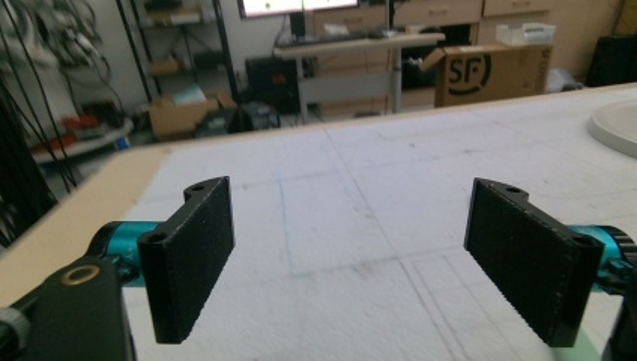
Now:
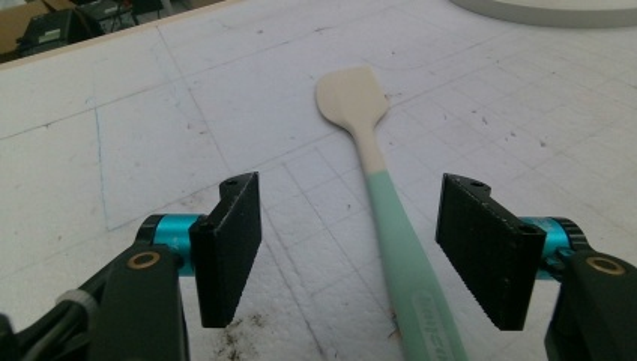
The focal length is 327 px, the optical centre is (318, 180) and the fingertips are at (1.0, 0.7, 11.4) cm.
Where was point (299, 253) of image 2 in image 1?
[468, 339]
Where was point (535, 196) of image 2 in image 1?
out of view
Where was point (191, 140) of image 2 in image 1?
[358, 220]
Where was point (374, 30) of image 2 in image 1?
[523, 159]
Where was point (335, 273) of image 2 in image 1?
out of view
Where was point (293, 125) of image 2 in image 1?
[451, 226]
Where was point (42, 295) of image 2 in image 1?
[243, 312]
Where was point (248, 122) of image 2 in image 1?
[408, 216]
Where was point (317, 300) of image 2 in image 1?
out of view
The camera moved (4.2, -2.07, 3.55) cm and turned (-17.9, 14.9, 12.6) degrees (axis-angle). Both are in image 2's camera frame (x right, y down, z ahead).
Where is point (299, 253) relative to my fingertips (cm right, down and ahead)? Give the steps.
Match in image 1: (468, 339)
Lens distortion: small
Without the rotation = (468, 339) rotated by (17.9, -14.9, -12.6) degrees = (382, 197)
Shift in x = 382 − 299 = 83 px
Pixels from centre = 382 − 318 = 64 px
Depth = (focal length × move right − pixels from centre × move ahead) / shift = (327 × 4.2 − 64 × 3.55) / 83 = (1373.4 − 227.2) / 83 = 1146.2 / 83 = 13.8 cm
Right of the camera = (x − centre x) × depth / focal length = (299 − 318) × 13.8 / 327 = -0.8 cm
Down from the camera = (y − centre y) × depth / focal length = (253 − 180) × 13.8 / 327 = 3.1 cm
From the fingertips = (right, down, depth) − fingertips = (-0.8, 3.1, 13.8) − (1.0, 0.7, 11.4) = (-1.8, 2.4, 2.4) cm
Between the fingers? no
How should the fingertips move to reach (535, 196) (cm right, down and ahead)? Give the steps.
Match in image 1: out of view, so can't triangulate
Depth ≈ 14.3 cm
Right of the camera = (x − centre x) × depth / focal length = (535 − 318) × 14.3 / 327 = 9.5 cm
Down from the camera = (y − centre y) × depth / focal length = (196 − 180) × 14.3 / 327 = 0.7 cm
From the fingertips = (right, down, depth) − fingertips = (9.5, 0.7, 14.3) − (1.0, 0.7, 11.4) = (8.5, 0.0, 2.9) cm
Between the fingers? no
